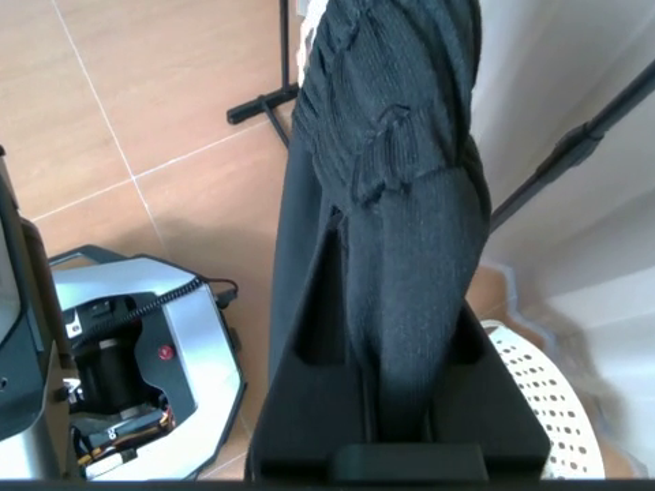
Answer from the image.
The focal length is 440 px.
### nearer the camera? point <583, 89> or point <12, 237>
point <12, 237>

### Point <157, 85> and point <633, 191>: which is further from the camera?
point <157, 85>

### how far is it point <633, 191> to point <122, 449>
Use millimetres.
1163 millimeters

